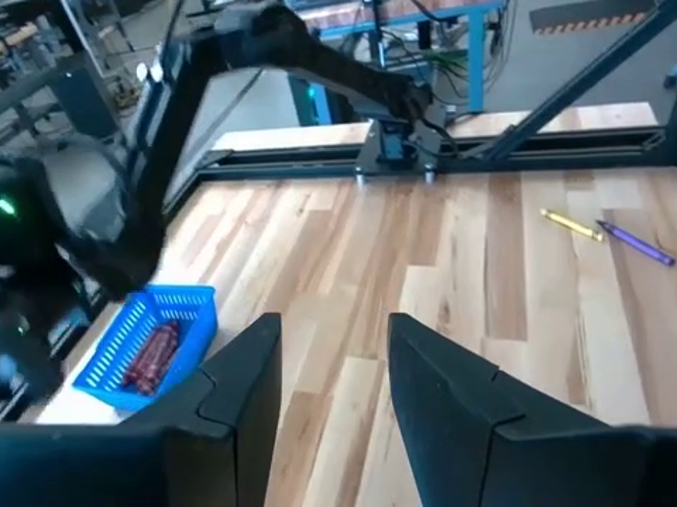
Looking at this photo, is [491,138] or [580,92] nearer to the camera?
[580,92]

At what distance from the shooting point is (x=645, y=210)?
0.574 meters

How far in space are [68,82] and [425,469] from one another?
153.16 inches

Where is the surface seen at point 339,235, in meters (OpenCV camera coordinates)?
(0.000, -0.025, 0.650)

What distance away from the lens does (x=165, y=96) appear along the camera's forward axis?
1.257ft

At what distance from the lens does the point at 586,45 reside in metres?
2.930

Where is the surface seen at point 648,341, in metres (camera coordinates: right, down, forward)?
(0.284, 0.081, 0.444)

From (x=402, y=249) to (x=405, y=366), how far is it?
0.515 meters

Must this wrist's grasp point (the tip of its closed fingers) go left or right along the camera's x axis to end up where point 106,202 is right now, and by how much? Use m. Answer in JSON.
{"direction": "left", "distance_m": 0.199}

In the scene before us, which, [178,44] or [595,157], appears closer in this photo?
[178,44]

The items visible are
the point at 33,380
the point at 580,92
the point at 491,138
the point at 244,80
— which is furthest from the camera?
the point at 244,80

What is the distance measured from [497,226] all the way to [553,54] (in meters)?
2.851

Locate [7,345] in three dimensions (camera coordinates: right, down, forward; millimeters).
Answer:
(-193, 54, 248)

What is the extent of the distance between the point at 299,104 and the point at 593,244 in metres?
1.968

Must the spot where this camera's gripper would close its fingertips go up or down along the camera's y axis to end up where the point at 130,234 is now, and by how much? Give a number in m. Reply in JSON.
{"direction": "up", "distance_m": 0.036}

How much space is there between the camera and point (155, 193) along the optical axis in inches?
15.29

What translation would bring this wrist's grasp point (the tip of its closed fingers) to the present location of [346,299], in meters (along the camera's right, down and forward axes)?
(0.008, 0.035, 0.445)

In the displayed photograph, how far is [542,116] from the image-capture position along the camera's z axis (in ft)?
2.066

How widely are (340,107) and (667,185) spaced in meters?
1.549

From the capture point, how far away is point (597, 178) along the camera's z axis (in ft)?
2.089

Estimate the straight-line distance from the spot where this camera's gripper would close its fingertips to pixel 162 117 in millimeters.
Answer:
340

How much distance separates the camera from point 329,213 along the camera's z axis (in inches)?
27.29

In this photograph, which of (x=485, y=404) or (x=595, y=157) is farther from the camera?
(x=595, y=157)

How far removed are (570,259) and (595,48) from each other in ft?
9.577

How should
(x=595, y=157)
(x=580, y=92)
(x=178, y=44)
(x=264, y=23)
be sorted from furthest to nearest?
1. (x=595, y=157)
2. (x=580, y=92)
3. (x=264, y=23)
4. (x=178, y=44)

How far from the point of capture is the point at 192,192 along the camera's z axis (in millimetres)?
823

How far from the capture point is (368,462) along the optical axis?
40.2cm
